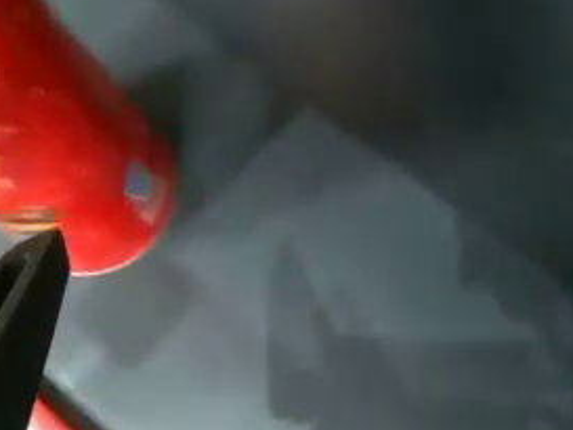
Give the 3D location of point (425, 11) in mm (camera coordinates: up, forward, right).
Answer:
(84, 295, 58)

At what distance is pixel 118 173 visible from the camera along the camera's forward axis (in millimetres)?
239

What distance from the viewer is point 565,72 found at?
28.1cm

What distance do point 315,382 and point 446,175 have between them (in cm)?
9.5

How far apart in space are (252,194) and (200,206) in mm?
21

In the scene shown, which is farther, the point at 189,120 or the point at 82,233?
the point at 189,120

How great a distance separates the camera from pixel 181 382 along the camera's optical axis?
249mm

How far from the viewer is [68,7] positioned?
305 mm

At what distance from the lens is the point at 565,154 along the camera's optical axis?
10.63 inches

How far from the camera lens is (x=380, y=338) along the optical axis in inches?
9.85

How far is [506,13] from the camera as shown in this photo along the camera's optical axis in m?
0.292

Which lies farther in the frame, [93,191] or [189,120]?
[189,120]

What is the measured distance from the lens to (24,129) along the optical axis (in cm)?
19.2

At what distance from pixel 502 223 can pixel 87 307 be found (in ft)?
0.531

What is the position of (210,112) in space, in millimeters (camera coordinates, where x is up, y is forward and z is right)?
(41, 286, -31)

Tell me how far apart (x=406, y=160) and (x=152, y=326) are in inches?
4.63

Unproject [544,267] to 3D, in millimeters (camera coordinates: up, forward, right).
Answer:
(-20, 256, 96)

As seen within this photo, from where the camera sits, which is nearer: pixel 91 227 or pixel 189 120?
pixel 91 227

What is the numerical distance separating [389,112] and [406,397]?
113mm

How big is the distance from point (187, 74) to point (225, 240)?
0.244 feet

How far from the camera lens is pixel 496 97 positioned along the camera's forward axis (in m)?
0.280
